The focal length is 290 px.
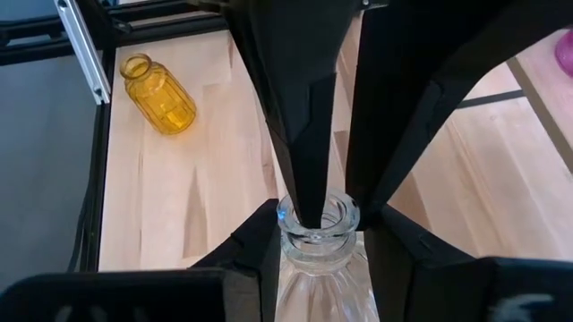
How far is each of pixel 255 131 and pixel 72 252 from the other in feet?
0.885

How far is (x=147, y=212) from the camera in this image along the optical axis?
36.7 centimetres

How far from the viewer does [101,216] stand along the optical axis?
367 millimetres

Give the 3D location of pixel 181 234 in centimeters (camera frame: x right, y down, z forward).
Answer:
(-13.6, 8.9, 35.6)

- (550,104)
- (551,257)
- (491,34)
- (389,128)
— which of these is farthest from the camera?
(551,257)

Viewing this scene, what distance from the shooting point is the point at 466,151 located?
38.3 cm

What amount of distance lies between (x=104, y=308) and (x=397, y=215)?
0.251ft

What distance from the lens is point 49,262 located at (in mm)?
343

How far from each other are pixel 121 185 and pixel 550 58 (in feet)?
1.599

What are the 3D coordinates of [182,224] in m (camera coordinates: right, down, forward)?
(-0.137, 0.078, 0.360)

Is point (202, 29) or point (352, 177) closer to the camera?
point (352, 177)

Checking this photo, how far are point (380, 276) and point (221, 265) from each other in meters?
0.047

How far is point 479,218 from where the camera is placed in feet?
1.152

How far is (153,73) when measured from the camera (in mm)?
337

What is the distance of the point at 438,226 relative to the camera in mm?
350

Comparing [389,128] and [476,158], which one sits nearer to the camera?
[389,128]

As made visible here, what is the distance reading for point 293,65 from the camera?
6.2cm
